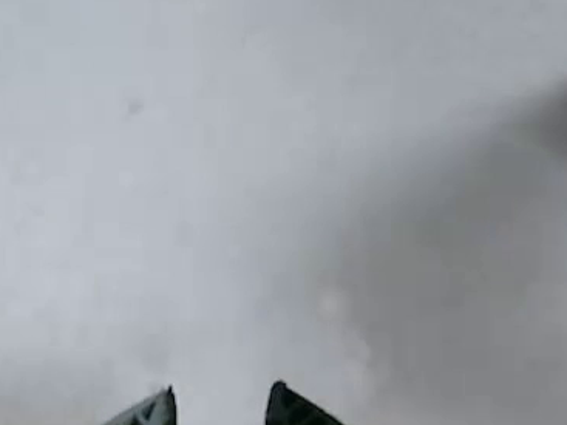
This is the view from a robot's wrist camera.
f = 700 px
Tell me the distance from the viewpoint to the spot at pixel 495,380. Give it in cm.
That's 19.7 cm.

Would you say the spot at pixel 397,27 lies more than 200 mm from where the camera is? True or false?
true

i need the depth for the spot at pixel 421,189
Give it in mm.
Roughly 226 mm.

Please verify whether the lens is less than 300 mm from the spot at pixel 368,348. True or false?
true

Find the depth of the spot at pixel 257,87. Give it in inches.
Looks like 9.6 in.

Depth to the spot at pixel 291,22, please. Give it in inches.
Approximately 10.2 in.

